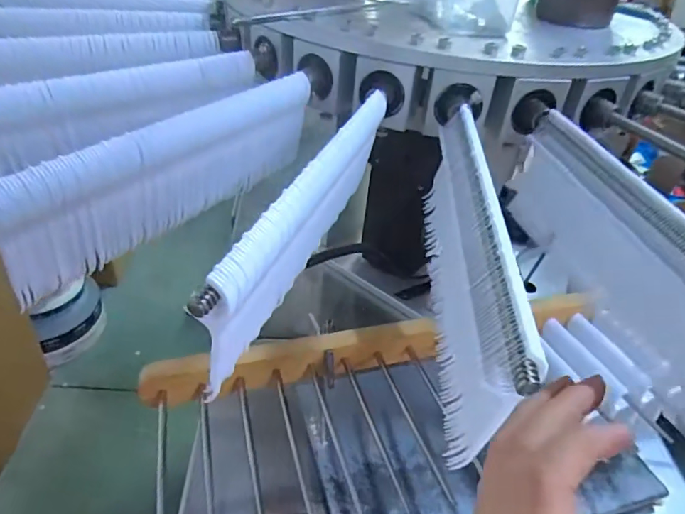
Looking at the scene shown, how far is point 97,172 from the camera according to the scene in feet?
0.748

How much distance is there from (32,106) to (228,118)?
114mm

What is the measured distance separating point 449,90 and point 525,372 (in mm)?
226

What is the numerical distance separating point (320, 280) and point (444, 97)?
427mm

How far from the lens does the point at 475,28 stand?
0.346 m

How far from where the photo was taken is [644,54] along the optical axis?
349 millimetres

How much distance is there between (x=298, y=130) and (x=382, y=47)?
82 millimetres

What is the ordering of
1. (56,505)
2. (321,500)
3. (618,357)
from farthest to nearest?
(56,505)
(321,500)
(618,357)

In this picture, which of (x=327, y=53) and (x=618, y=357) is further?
(x=327, y=53)

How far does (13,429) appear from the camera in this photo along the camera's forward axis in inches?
50.37

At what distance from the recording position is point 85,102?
30.1 centimetres

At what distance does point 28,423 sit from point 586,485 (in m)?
1.467

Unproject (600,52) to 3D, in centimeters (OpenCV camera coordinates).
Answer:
(17.8, -14.2, 33.5)

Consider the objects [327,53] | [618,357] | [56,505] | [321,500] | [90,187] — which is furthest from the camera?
[56,505]

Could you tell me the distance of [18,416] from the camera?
4.332ft

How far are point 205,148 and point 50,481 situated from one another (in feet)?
4.307

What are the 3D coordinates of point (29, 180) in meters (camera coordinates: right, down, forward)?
(-0.132, -0.032, 0.205)

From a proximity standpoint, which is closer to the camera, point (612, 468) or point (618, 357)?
point (618, 357)

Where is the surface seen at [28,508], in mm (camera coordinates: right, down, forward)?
(-759, 608, 1170)

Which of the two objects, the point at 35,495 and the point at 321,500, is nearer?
the point at 321,500

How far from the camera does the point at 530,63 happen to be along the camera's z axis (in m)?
0.315

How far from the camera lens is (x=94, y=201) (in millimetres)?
236

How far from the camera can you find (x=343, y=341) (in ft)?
1.285
